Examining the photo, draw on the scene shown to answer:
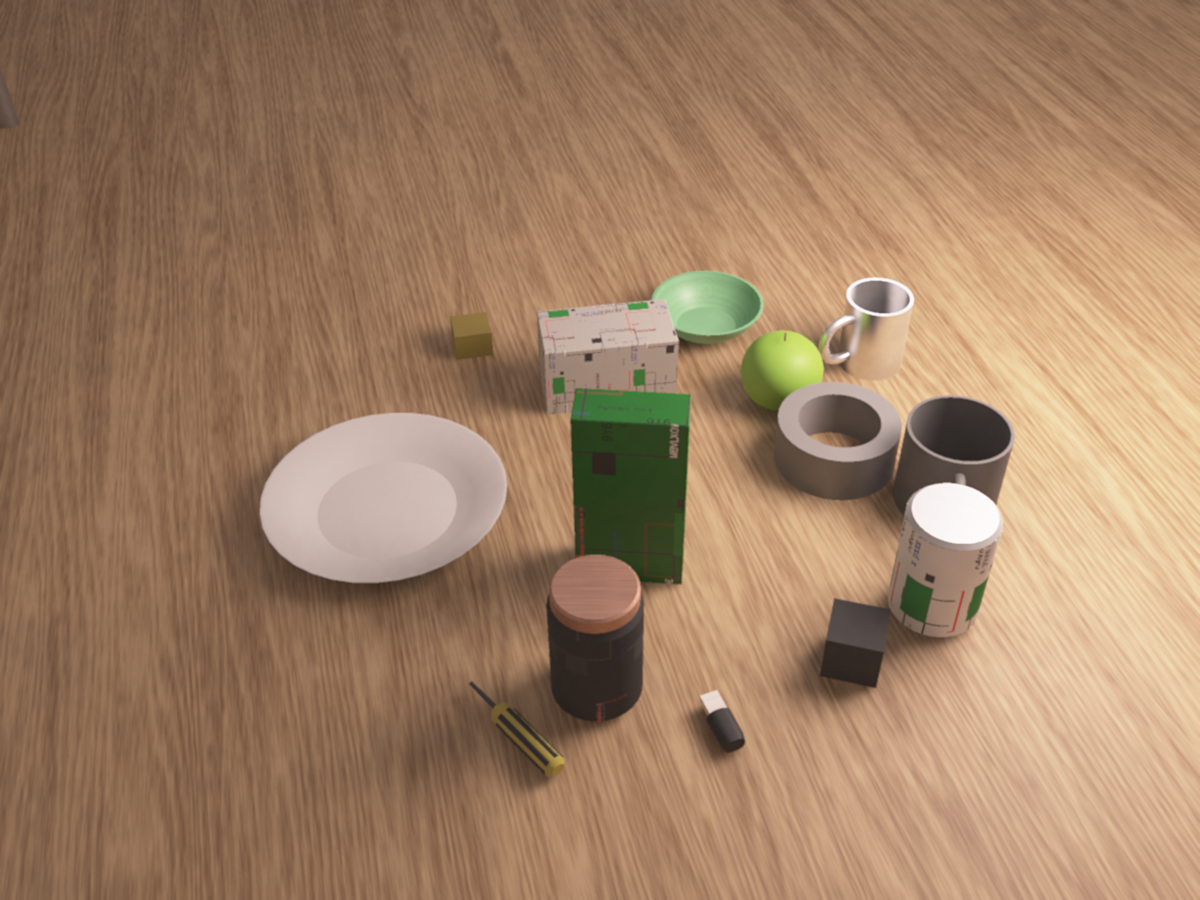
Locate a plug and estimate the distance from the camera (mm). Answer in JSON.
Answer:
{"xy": [722, 722], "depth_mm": 940}

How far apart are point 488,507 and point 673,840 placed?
1.162ft

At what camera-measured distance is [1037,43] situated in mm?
1863

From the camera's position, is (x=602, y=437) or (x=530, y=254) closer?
(x=602, y=437)

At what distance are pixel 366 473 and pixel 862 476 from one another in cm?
45.7

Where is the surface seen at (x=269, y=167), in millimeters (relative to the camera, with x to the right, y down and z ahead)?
(-426, -365, 1612)

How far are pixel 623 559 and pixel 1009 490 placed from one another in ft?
1.23

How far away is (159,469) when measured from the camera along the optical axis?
46.59 inches

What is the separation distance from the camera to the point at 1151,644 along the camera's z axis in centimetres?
101.2

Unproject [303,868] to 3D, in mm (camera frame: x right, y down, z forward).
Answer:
(-207, 292, 873)

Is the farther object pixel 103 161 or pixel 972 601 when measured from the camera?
pixel 103 161

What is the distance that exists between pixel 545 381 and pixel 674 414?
0.28m

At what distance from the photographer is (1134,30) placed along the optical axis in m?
1.89

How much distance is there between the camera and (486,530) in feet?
3.55

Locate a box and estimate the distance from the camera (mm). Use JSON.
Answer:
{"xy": [631, 478], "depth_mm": 989}

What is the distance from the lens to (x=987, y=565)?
3.186 feet

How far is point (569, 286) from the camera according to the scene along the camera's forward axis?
4.601 ft

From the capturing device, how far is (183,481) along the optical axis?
3.841ft

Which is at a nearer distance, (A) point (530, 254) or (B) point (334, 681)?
(B) point (334, 681)
